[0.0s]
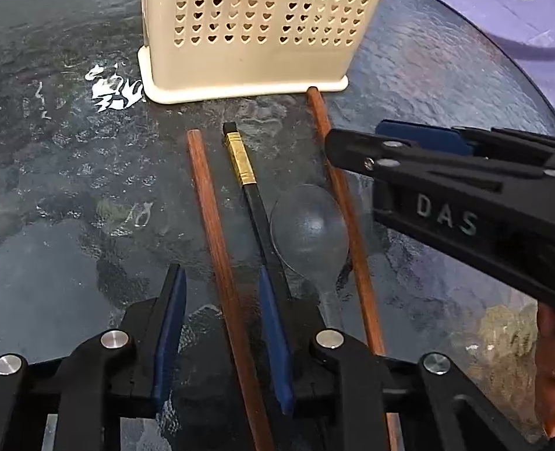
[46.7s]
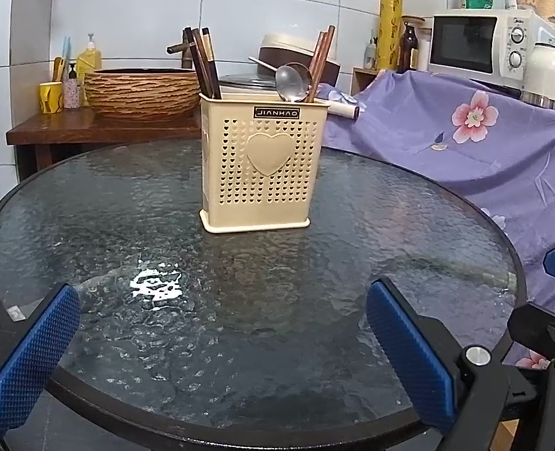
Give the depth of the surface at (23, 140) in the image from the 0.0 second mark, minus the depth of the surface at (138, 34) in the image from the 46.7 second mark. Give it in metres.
-0.988 metres
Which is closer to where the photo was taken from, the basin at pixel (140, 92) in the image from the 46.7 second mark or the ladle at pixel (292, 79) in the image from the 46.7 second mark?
The ladle
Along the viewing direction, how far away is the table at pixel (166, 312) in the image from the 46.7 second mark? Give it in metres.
0.289 metres
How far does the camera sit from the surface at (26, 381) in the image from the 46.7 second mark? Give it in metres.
0.068 metres
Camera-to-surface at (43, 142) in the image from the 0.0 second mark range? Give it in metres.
0.151 metres
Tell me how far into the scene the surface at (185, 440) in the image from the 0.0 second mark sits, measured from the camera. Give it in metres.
0.106 metres
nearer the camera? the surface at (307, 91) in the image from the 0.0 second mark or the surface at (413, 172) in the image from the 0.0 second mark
The surface at (413, 172) in the image from the 0.0 second mark
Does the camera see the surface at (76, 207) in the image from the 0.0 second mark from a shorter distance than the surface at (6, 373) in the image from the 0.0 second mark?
No
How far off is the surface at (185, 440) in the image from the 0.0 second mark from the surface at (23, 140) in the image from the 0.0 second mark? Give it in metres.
0.163 metres
